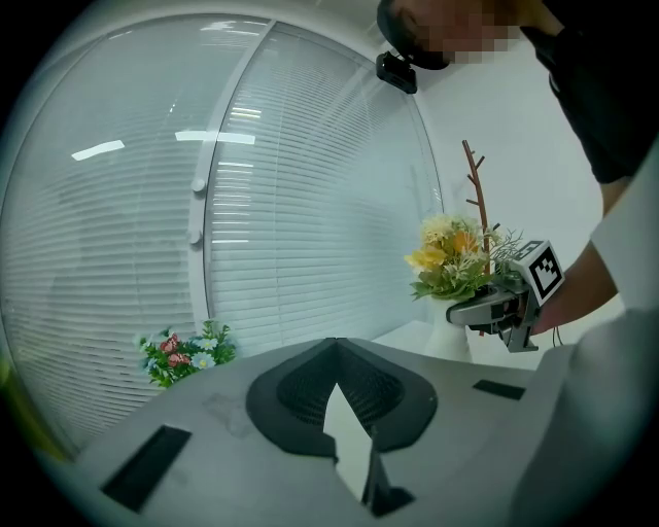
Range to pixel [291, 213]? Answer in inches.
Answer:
Around 14.5in.
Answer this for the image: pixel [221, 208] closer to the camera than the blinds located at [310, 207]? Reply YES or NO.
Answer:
YES.
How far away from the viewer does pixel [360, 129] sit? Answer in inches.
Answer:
Around 18.8in.
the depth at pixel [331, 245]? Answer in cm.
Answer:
Around 41.9cm.
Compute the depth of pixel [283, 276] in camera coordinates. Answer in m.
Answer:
Around 0.360m.
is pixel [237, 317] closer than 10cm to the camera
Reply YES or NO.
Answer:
NO.
